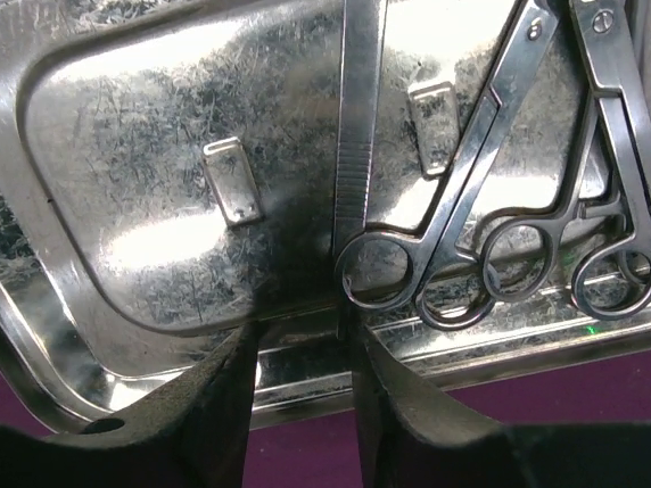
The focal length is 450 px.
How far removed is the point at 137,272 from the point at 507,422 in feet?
0.464

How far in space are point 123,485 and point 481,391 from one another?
13.7 cm

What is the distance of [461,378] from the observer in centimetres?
15.1

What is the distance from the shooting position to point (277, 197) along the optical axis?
132mm

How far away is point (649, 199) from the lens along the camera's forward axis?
12.7 cm

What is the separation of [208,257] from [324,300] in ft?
0.130

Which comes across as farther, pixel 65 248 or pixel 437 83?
pixel 65 248

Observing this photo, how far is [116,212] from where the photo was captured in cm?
13.4

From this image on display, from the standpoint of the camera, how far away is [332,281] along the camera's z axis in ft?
0.464

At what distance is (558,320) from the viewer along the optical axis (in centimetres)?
14.5

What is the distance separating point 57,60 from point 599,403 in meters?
0.205

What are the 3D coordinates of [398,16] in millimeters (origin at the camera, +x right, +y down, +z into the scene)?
(19, -58, 113)

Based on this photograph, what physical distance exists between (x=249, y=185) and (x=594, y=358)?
127 millimetres

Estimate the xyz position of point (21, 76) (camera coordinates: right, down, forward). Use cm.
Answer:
(-8.2, -4.5, 12.1)

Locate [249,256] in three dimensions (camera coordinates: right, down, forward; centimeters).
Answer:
(-2.4, 0.4, 13.9)

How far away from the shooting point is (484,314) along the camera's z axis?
144mm

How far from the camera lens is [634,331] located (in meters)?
0.145

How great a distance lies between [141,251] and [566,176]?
0.426 ft

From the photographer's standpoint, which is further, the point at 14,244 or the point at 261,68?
the point at 14,244

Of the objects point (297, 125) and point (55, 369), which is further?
point (55, 369)

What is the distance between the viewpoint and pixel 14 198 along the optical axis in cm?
13.3
